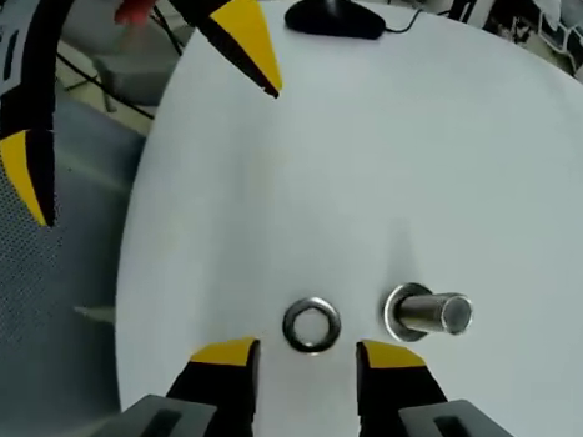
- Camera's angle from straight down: 18°
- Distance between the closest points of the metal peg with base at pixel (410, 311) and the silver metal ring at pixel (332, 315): 2.5 centimetres
